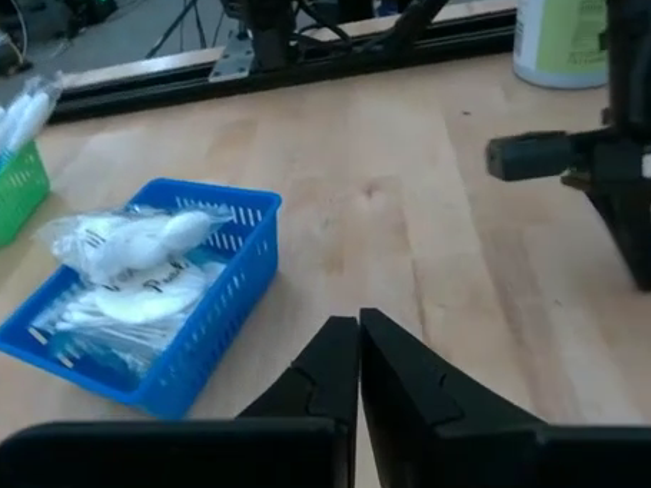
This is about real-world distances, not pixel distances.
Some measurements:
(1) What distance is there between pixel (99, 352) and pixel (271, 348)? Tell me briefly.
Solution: Looks like 99 mm.
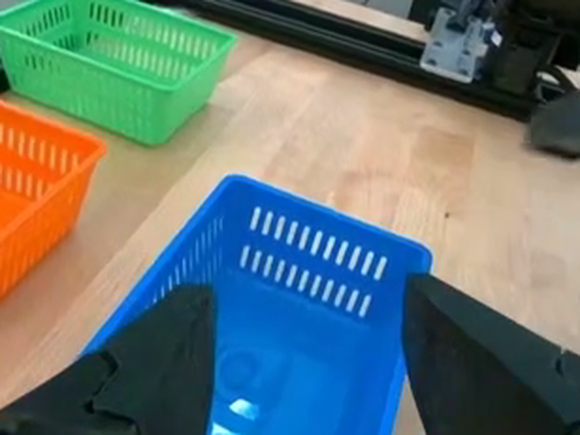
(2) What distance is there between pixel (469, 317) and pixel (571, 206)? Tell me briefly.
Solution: Looks like 435 mm.
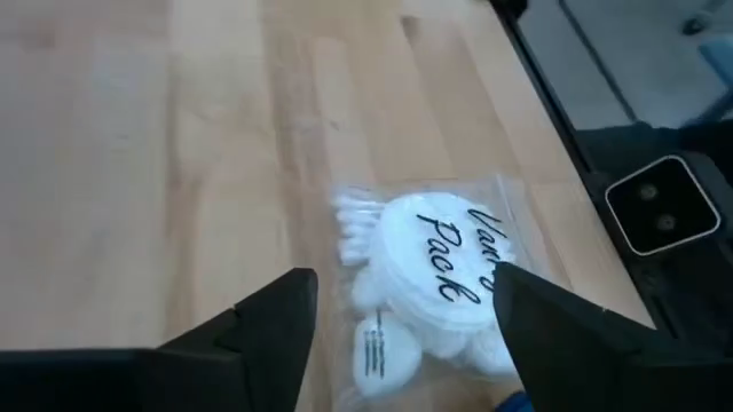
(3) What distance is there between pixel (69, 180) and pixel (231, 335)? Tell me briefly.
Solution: Looks like 125 mm.
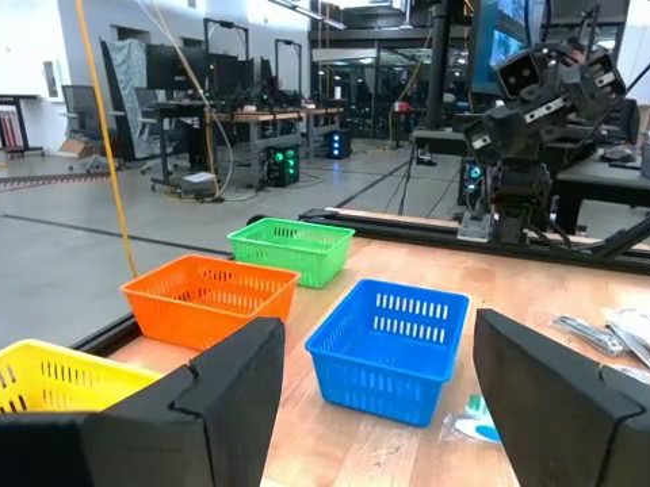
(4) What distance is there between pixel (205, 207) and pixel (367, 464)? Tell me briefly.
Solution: Looks like 4021 mm.
